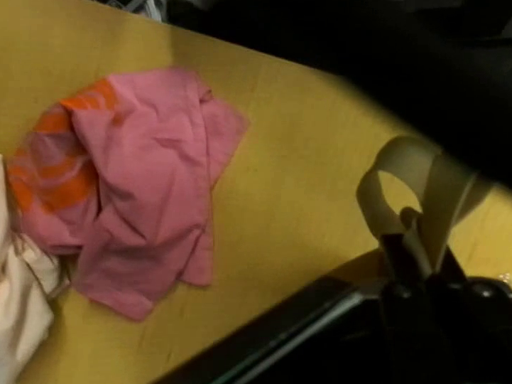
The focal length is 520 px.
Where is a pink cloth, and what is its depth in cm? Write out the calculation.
Pixel: (119, 161)
Edge pixels: (65, 254), (228, 105)
Apparent size = √((228 − 65)² + (254 − 105)²) = 221 px
Real size ≈ 19.3 cm
Depth = focal length × real size / apparent size = 520 × 19.3 / 221 = 45.4 cm
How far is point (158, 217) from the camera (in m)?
0.44
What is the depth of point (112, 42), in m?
0.47
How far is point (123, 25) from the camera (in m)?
0.47
